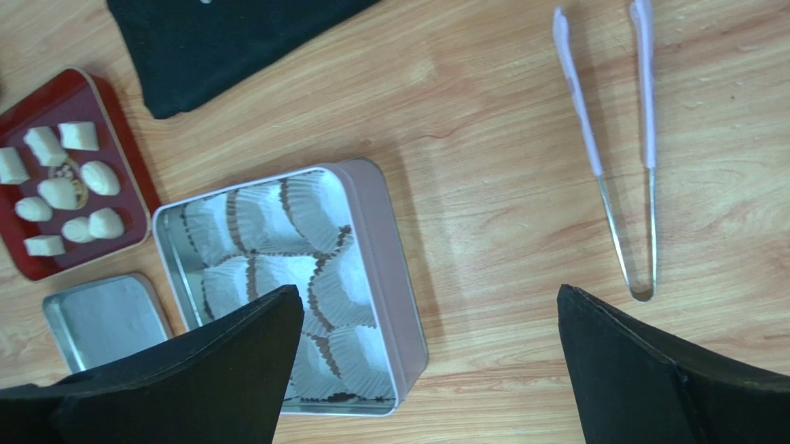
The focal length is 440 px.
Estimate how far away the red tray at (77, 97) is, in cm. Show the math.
Actual span ≈ 16.9 cm
Edge pixels: (30, 94), (96, 259)
Apparent span = √((96 − 30)² + (259 − 94)²) = 178 px
Distance = focal length × actual span / apparent span = 440 × 16.9 / 178 = 41.8 cm
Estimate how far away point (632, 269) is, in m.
0.283
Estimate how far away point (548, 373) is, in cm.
32.1
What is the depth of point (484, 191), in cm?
30.2
